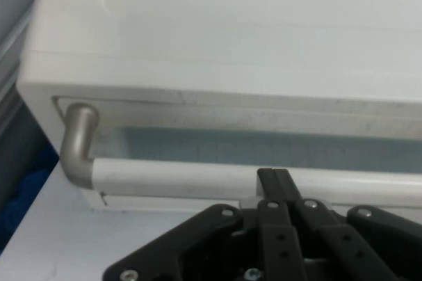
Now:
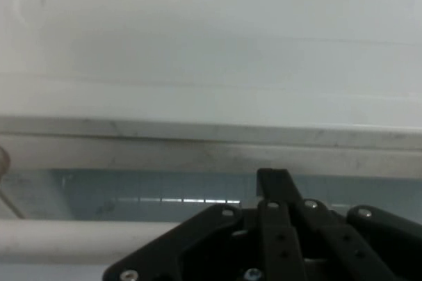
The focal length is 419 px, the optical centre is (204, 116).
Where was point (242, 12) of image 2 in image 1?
[279, 3]
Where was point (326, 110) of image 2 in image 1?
[343, 83]
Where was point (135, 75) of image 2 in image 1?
[195, 55]
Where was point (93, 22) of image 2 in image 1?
[161, 12]
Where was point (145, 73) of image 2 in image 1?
[203, 53]
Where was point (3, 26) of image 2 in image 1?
[94, 15]
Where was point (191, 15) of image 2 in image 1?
[238, 6]
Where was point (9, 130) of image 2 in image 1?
[102, 95]
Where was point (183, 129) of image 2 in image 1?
[231, 96]
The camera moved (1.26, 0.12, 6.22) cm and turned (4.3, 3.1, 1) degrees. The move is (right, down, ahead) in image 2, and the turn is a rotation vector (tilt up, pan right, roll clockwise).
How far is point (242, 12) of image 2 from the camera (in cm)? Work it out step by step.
Match in image 1: (279, 3)
Lens distortion: small
Corrected for the turn = (279, 3) rotated by (-4.3, -3.1, -1) degrees = (253, 36)
Disparity in y = 36 − 12 = 24 px
Pixels from centre = 36 − 116 = -80 px
Depth = (focal length × move down − pixels from centre × move ahead) ÷ disparity = (419 × 0.12 − (-80) × 6.22) ÷ 24 = (50.28 − (-497.6)) ÷ 24 = 547.88 ÷ 24 = 22.8 cm
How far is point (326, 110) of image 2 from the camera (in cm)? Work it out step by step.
Match in image 1: (343, 83)
Lens distortion: small
Corrected for the turn = (343, 83) rotated by (-4.3, -3.1, -1) degrees = (318, 113)
Disparity in x = 318 − 326 = -8 px, too small to triangulate
Estimated depth ≈ 20.0 cm
